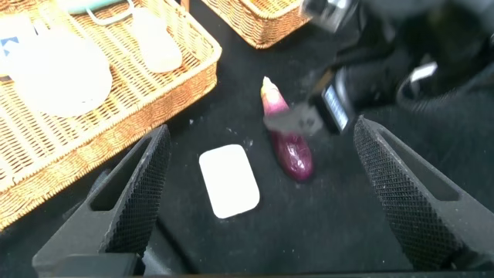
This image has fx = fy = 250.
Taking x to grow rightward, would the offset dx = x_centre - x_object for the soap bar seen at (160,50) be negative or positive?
positive
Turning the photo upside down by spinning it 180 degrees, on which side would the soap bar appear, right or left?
right
